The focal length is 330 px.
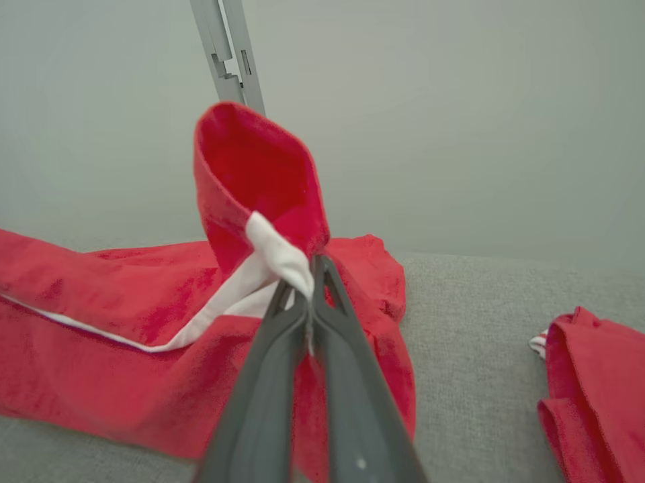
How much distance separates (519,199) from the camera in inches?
21.35

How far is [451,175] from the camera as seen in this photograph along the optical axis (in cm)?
54.4

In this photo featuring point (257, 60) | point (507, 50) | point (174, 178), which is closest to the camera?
point (507, 50)

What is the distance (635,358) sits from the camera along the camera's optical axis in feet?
0.55

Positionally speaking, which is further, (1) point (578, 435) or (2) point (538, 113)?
(2) point (538, 113)

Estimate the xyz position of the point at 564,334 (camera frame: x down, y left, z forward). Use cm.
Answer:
(4.8, -12.5, 17.8)

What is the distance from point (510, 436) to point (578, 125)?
459 millimetres

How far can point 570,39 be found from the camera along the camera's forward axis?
0.41 metres

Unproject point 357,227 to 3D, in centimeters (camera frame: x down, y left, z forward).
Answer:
(-2.6, -6.7, 64.8)

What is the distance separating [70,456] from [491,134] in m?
0.57

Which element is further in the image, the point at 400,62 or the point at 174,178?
the point at 174,178

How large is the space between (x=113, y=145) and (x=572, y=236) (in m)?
0.88

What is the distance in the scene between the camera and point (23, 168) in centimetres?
77.9

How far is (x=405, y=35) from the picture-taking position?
17.38 inches

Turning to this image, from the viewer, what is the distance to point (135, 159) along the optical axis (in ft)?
2.23

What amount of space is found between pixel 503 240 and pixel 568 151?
0.553 ft

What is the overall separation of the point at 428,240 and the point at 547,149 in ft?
0.75

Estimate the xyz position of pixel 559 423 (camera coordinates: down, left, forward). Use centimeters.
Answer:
(8.1, -10.5, 15.1)

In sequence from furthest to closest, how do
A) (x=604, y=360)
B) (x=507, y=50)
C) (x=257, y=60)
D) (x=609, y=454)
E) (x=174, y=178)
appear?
(x=174, y=178) → (x=257, y=60) → (x=507, y=50) → (x=604, y=360) → (x=609, y=454)

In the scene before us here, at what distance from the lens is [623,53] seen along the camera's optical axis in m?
0.40

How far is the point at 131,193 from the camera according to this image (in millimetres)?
741

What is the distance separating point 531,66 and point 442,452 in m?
0.47

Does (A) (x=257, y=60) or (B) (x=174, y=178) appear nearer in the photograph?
(A) (x=257, y=60)
